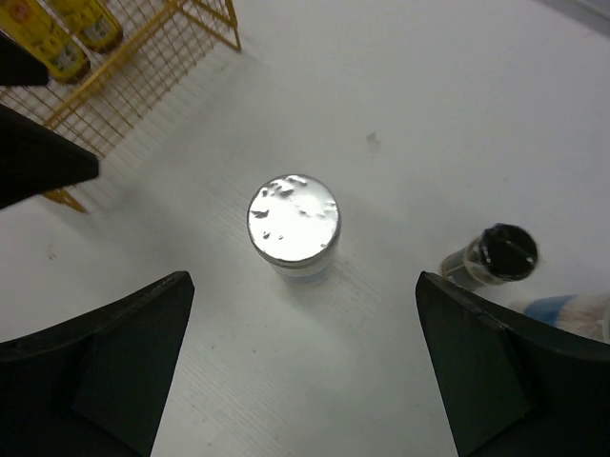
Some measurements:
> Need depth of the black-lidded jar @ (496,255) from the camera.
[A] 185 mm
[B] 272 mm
[B]
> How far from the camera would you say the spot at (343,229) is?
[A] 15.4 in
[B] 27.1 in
[A]
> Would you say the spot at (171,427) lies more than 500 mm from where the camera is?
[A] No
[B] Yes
[A]
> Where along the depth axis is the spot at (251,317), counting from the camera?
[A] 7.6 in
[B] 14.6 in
[B]
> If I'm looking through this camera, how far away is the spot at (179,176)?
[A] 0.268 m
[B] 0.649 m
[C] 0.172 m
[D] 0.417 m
[D]
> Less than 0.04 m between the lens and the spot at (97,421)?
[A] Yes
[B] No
[B]
